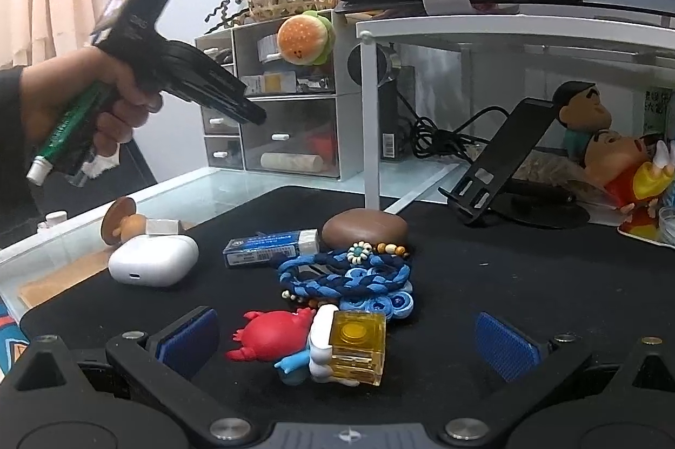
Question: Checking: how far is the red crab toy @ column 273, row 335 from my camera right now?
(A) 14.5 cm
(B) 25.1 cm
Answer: (A)

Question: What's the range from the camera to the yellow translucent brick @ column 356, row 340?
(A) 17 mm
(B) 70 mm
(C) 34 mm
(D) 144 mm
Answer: (D)

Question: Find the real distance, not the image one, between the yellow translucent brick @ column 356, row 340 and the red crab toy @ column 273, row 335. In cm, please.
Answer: 3.2 cm.

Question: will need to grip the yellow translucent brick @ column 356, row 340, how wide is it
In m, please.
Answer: 0.019 m.

